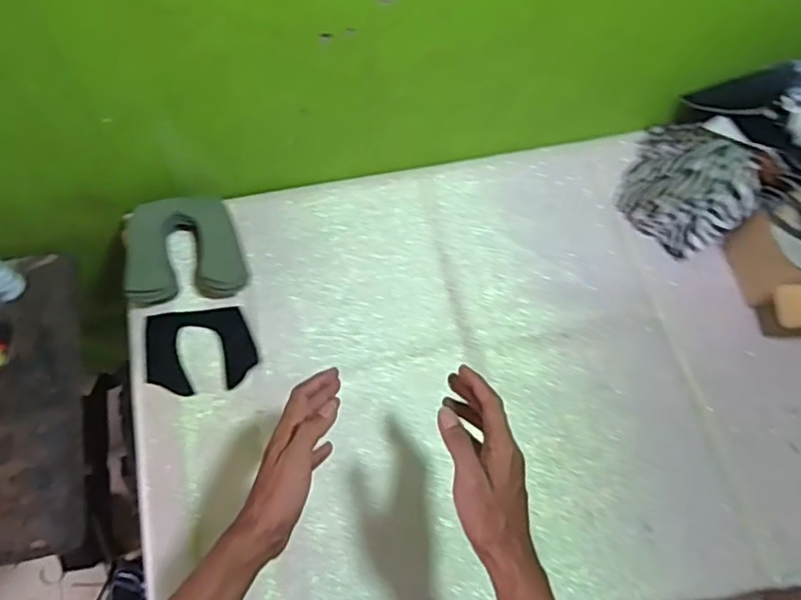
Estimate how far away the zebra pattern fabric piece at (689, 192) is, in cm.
85.7
